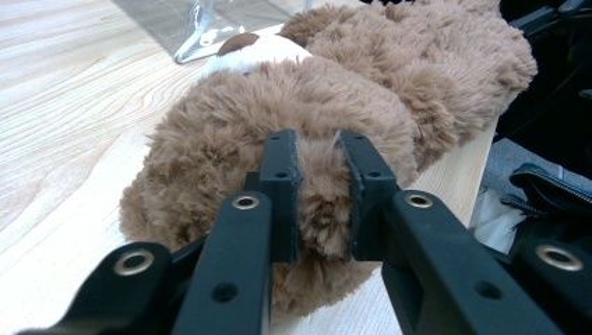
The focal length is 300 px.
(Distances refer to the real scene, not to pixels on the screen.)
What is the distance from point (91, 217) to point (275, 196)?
16.4 centimetres

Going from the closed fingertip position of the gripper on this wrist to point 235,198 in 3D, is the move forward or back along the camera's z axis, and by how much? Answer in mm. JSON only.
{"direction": "back", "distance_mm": 30}

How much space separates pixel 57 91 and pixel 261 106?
0.23 metres

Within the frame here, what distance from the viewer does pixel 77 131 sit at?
0.746 ft

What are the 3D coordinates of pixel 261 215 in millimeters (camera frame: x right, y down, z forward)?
(-8, 11, 71)

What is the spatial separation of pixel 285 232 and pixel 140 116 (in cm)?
21.6

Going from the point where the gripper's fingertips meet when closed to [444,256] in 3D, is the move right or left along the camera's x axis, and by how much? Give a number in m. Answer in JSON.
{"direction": "right", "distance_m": 0.023}

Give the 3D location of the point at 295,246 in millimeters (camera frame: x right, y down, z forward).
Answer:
(0, 23, 88)

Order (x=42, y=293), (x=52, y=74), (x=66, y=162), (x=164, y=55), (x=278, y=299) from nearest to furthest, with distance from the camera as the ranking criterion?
1. (x=278, y=299)
2. (x=42, y=293)
3. (x=66, y=162)
4. (x=52, y=74)
5. (x=164, y=55)

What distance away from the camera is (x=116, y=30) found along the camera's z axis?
32.2 cm

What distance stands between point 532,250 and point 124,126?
0.858 feet

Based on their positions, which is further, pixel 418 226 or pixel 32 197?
pixel 32 197

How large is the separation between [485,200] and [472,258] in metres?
0.35

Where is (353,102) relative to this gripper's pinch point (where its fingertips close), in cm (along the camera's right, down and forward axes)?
(1.8, -2.1, 1.0)

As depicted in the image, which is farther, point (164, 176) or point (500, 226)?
point (500, 226)

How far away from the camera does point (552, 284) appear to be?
54 millimetres

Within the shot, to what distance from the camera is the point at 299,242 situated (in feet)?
0.30

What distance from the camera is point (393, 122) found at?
11.7cm

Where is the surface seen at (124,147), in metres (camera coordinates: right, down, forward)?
(-0.129, -0.015, 0.227)

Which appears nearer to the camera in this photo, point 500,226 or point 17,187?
point 17,187

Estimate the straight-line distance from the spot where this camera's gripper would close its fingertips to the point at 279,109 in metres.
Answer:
0.02

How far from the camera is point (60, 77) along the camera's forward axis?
0.853 ft

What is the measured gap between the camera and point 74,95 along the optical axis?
25.0 centimetres

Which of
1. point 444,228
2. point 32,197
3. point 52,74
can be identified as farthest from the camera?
point 52,74

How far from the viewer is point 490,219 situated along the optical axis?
0.33 metres

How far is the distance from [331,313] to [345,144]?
0.12 meters

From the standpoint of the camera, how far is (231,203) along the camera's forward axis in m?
0.08
